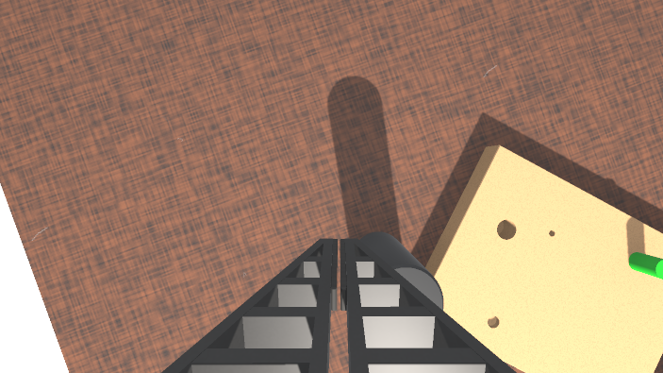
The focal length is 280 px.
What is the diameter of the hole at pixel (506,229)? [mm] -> 15mm
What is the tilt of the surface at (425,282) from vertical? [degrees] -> 90 degrees
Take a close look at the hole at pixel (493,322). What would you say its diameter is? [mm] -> 9mm
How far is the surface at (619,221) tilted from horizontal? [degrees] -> 0 degrees
